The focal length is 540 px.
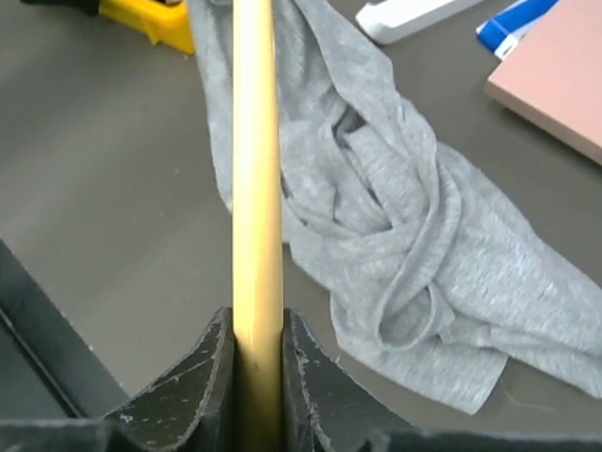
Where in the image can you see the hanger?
(257, 120)

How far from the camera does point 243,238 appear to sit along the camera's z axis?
0.407 feet

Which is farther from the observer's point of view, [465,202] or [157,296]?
[157,296]

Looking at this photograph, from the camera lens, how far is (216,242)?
16.44 inches

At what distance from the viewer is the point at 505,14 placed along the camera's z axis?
470 millimetres

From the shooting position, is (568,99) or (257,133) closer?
(257,133)

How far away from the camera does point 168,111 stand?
0.474 m

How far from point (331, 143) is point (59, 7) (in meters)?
0.375

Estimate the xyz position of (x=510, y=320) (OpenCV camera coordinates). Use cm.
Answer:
(12.2, 5.5, 31.6)

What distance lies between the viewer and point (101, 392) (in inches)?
15.14

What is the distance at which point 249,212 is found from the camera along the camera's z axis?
0.414 feet

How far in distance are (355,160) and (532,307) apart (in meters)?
0.137

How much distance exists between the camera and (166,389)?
88 mm

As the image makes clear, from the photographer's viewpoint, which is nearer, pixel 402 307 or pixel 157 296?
pixel 402 307

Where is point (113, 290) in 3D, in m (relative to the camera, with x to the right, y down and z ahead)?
(-0.145, 0.050, 0.409)

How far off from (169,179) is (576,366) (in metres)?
0.325

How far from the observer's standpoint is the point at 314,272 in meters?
0.352

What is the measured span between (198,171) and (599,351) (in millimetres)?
313
